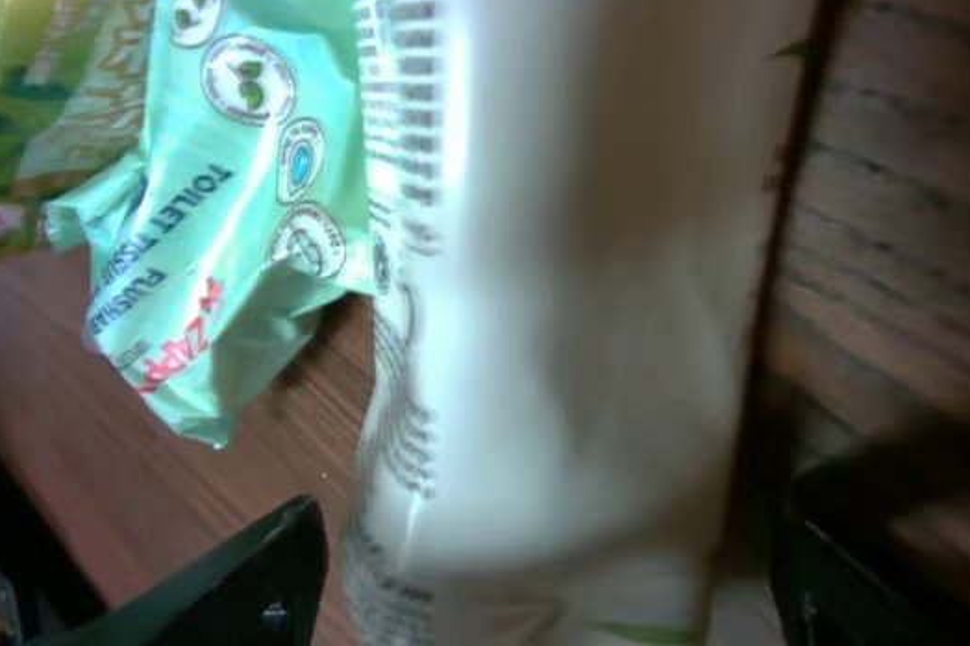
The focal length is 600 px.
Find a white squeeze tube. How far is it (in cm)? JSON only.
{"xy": [580, 100], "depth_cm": 6.0}
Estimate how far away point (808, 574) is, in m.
0.083
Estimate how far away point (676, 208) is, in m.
0.070
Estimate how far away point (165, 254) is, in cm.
11.9
